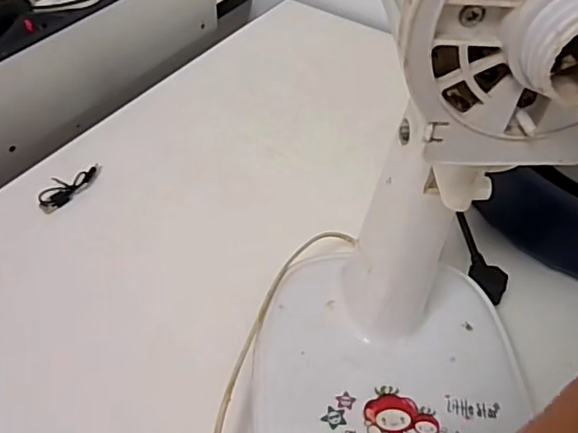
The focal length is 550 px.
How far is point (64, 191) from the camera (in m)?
0.540
